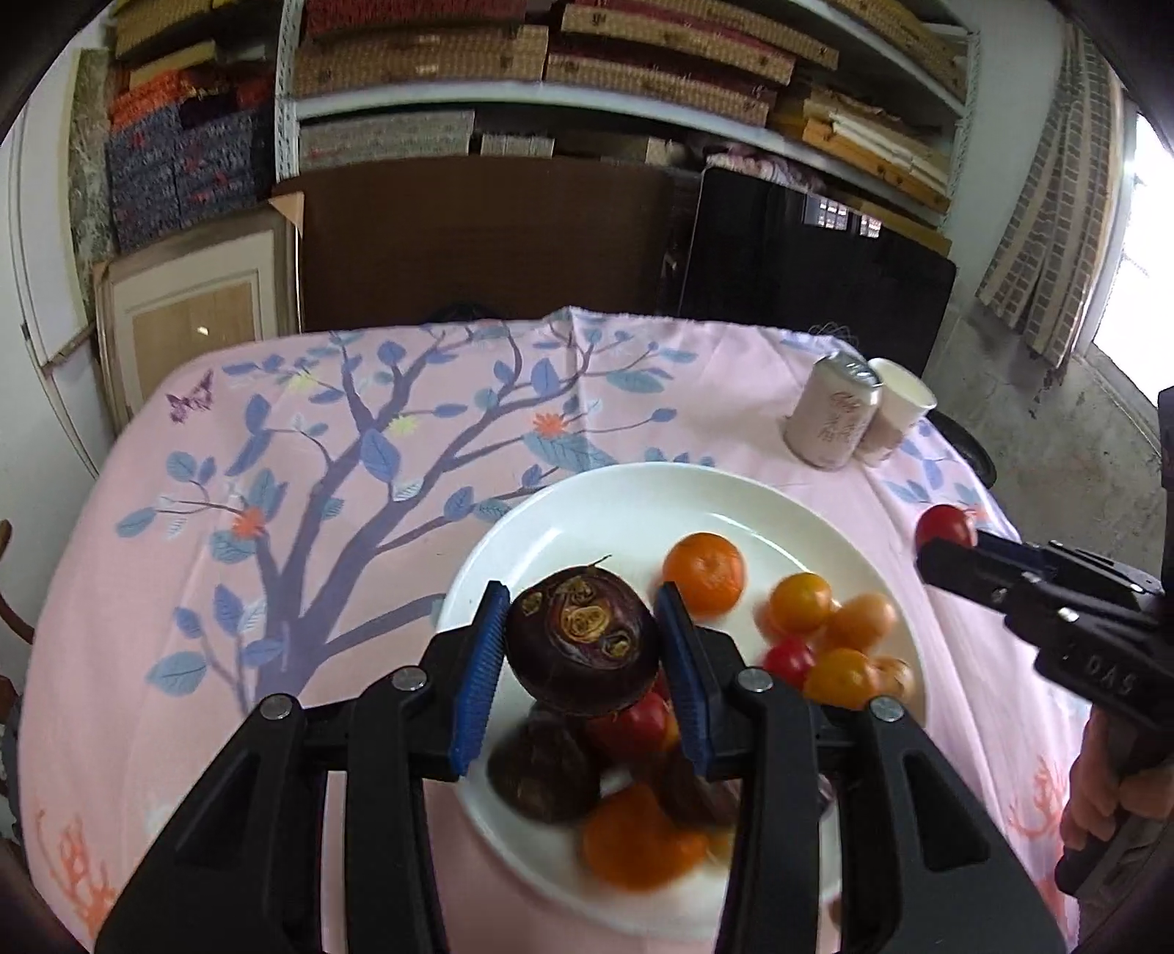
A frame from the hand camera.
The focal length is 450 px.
| the dark purple fruit near (580, 634) grip opening (centimetres) | 4 |
| the dark purple fruit near (580, 634) depth estimate (centimetres) | 10 |
| camera range to the paper cup (centimetres) | 31 |
| the drink can depth (from camera) (centimetres) | 31 |
